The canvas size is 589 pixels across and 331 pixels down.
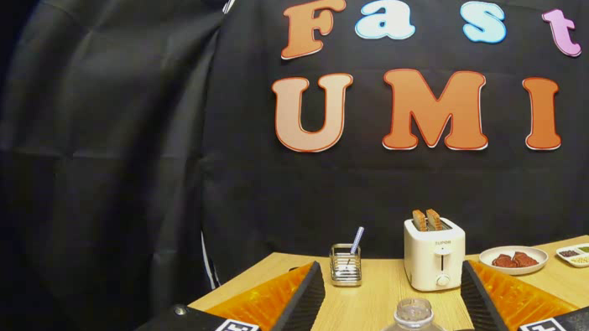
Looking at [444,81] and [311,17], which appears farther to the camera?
[311,17]

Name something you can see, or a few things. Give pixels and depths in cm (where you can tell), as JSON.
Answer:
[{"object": "wire holder", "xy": [346, 265]}, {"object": "worktop", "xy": [355, 324], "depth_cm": 41.5}]

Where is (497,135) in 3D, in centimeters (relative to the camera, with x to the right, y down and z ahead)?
(64.5, -11.0, 70.3)

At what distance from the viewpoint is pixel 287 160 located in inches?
36.95

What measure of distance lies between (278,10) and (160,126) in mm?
717

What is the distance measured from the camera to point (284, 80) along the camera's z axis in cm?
95.9

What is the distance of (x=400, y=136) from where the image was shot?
797 mm

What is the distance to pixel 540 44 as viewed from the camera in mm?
648

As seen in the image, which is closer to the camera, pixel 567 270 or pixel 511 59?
pixel 567 270

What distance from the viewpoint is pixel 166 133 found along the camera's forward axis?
89.6 cm

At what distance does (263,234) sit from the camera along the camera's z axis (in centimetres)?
97.9

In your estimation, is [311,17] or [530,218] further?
[311,17]

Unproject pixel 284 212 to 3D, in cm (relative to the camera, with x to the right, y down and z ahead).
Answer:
(-4.3, 18.3, 94.3)

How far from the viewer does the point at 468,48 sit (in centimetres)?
74.6

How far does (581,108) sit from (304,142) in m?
1.080

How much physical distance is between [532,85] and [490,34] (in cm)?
28.4

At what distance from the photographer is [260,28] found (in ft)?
3.384

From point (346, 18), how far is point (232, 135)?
66.4 cm
